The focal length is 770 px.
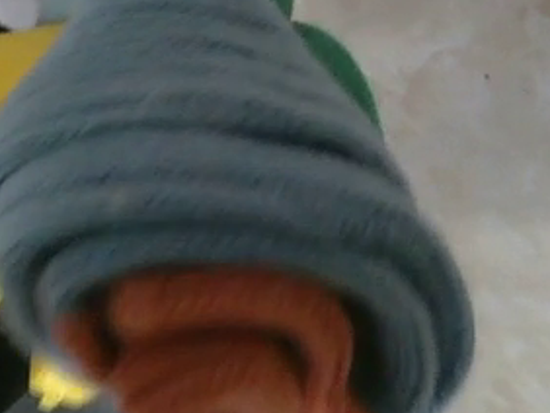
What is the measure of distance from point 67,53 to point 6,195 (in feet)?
0.077

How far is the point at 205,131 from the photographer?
0.264 ft

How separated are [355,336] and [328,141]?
21 mm

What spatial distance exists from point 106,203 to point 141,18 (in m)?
0.033

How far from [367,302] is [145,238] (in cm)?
2.4

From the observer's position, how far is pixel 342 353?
8.2cm

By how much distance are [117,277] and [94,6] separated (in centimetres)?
4.8

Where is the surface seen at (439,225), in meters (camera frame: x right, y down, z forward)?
(0.063, 0.007, 0.300)

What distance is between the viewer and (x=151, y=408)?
78 millimetres

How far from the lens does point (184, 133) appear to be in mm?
80

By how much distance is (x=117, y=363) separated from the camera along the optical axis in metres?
0.079

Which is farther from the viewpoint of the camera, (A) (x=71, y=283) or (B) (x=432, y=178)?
(B) (x=432, y=178)

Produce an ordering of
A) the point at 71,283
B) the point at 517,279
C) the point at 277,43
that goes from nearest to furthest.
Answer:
the point at 71,283 → the point at 277,43 → the point at 517,279

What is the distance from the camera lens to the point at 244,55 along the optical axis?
9.3 cm

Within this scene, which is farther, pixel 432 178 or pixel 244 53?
pixel 432 178

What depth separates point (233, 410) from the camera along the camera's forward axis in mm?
80

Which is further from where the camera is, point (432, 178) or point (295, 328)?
point (432, 178)

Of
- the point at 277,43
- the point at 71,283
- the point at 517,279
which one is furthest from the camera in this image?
the point at 517,279

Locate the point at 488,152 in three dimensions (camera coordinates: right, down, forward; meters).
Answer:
(0.072, -0.018, 0.263)

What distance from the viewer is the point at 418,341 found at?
0.278 feet

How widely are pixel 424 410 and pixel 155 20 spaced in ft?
0.191

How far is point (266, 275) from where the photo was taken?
7.7 centimetres

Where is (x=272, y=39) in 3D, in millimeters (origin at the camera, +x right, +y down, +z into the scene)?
(0, -22, 99)
